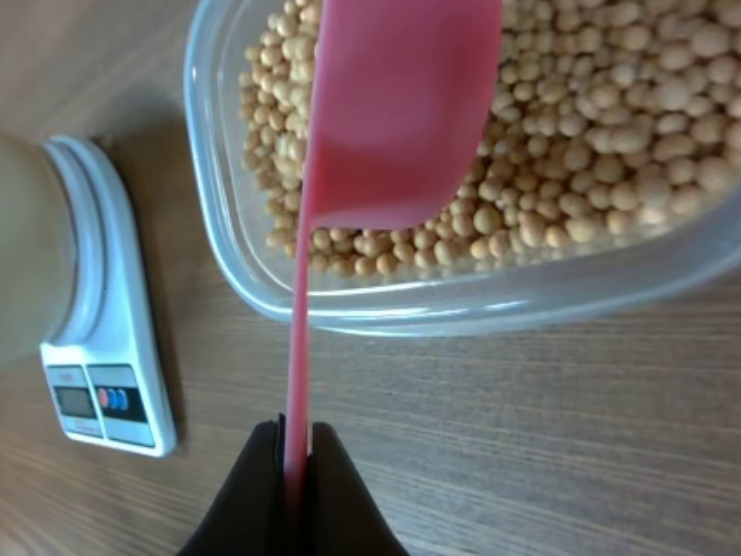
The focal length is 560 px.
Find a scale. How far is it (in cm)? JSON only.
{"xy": [101, 363], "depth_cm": 37.1}
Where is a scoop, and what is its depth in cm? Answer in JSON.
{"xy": [411, 14], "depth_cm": 10.7}
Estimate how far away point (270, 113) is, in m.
0.178
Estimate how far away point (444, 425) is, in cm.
21.7
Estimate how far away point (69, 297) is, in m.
0.341
